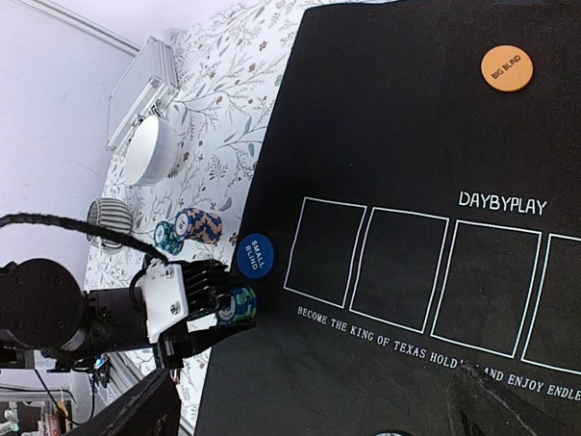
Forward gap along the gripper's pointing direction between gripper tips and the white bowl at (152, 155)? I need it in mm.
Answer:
377 millimeters
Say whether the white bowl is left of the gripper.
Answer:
Yes
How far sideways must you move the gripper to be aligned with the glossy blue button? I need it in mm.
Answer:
59 millimeters to the left
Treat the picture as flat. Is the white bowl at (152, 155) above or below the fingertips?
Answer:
Above
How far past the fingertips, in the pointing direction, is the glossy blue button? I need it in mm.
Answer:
242 millimeters
